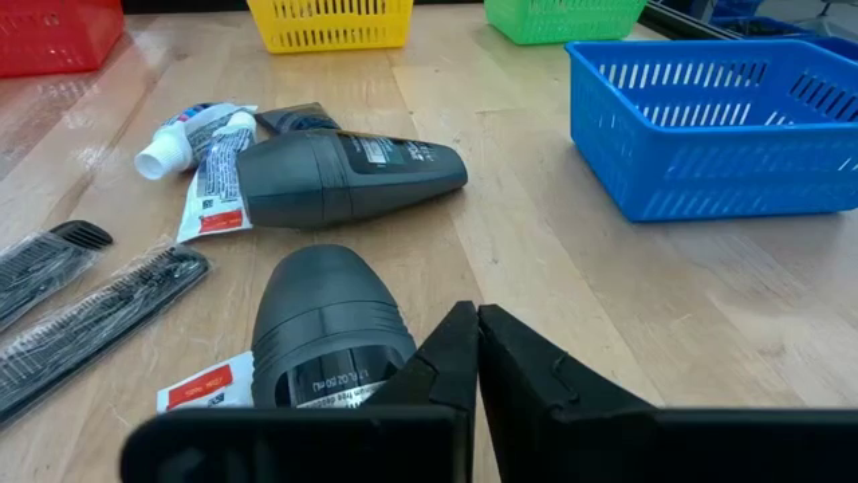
Input: my fingertips and the dark bottle located at (382, 360), less than 10 mm apart? Yes or no?
Output: No.
